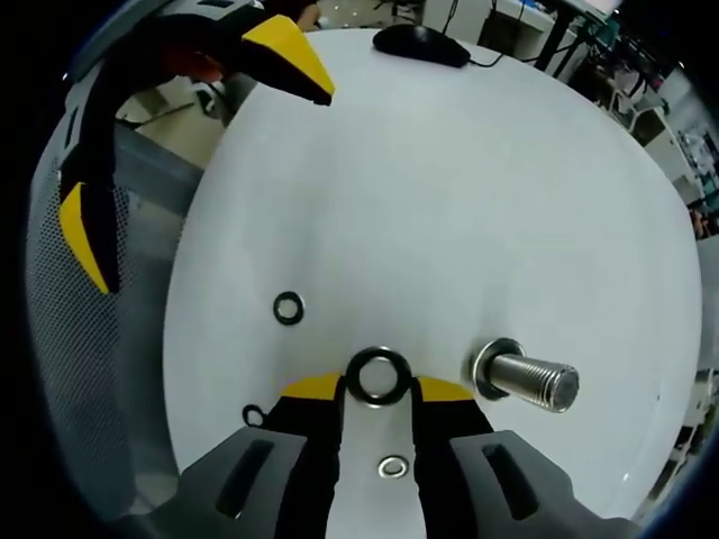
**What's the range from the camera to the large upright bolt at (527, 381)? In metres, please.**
0.074 m

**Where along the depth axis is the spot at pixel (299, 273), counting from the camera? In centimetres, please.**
13.5 cm

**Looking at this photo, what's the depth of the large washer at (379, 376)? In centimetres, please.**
12.3 cm

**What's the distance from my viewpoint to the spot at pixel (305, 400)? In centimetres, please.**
7.8 cm

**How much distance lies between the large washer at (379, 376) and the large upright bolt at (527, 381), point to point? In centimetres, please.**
7.8 cm

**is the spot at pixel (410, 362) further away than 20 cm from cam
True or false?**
false

